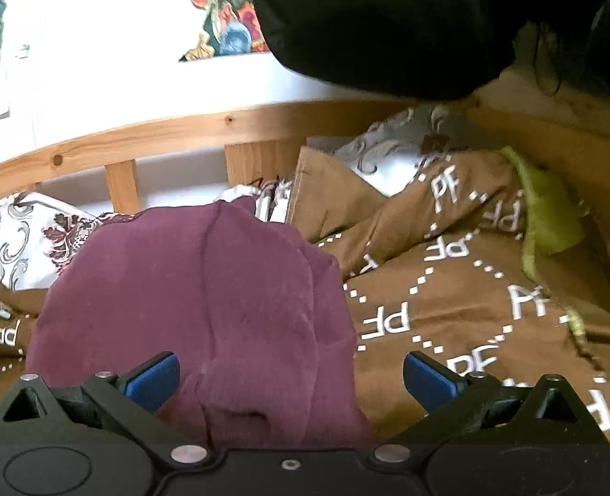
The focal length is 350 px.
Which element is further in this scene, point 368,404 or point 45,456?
point 368,404

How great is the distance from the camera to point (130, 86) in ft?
1.556

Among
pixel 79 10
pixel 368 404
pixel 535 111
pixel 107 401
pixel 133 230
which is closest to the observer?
pixel 107 401

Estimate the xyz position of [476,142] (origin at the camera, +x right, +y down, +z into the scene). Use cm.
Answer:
(19.1, -12.0, 34.1)

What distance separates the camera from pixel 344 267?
24.8 cm

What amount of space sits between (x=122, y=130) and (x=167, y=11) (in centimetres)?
21.7

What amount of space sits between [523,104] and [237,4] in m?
0.447

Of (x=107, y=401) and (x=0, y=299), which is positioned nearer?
(x=107, y=401)

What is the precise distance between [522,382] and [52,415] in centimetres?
19.6

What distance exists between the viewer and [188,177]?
20.14 inches

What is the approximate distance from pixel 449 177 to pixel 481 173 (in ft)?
0.092

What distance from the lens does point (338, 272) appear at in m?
0.242

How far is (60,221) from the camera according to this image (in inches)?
17.39

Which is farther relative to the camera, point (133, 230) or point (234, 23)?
point (234, 23)

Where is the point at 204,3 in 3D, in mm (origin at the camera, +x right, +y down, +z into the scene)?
(-156, -397, 441)

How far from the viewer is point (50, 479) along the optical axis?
35mm

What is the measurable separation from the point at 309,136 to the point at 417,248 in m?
0.294

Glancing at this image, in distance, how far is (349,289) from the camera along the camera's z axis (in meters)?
0.255

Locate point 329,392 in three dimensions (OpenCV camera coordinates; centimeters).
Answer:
(1.4, 7.7, 17.5)

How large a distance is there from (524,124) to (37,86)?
76.7 cm

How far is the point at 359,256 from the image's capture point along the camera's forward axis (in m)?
0.248

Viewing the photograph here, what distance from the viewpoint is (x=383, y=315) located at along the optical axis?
231mm

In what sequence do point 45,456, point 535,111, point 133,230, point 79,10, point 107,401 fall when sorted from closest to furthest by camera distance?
1. point 45,456
2. point 107,401
3. point 133,230
4. point 535,111
5. point 79,10
